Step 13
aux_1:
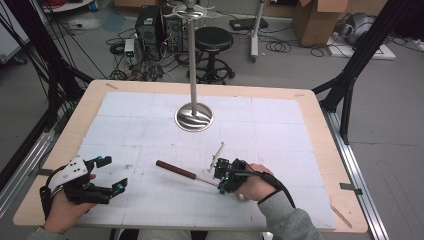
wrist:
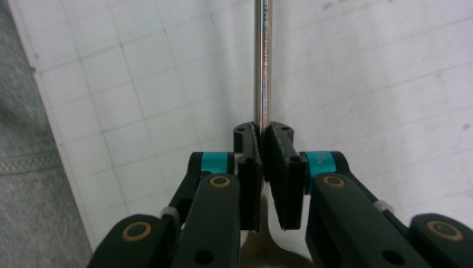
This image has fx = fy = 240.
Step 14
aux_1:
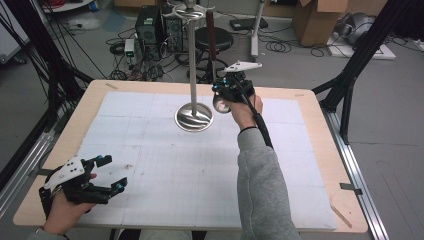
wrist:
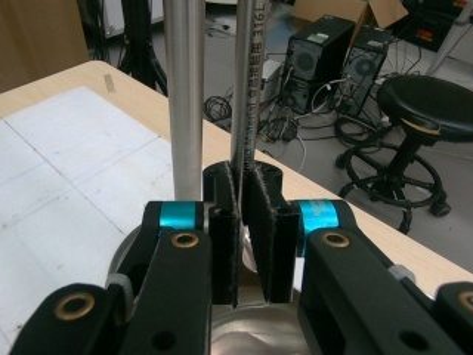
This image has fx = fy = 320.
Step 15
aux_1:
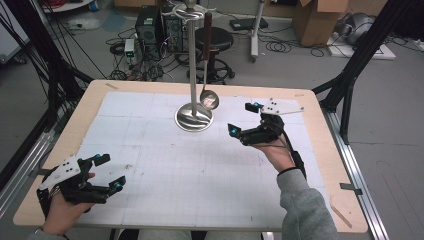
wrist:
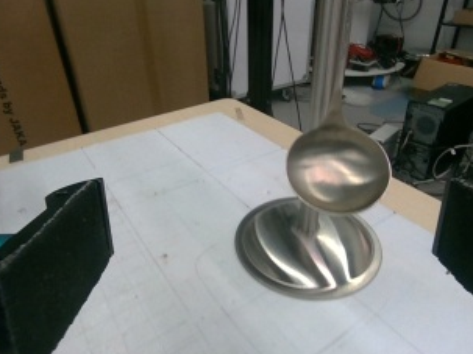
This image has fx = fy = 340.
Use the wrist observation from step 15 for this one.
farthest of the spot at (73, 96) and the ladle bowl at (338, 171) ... The spot at (73, 96)
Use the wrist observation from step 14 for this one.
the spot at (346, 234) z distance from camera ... 7.3 centimetres
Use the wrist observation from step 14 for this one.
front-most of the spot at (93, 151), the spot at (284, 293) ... The spot at (284, 293)
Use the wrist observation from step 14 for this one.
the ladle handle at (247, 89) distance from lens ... 9.1 centimetres
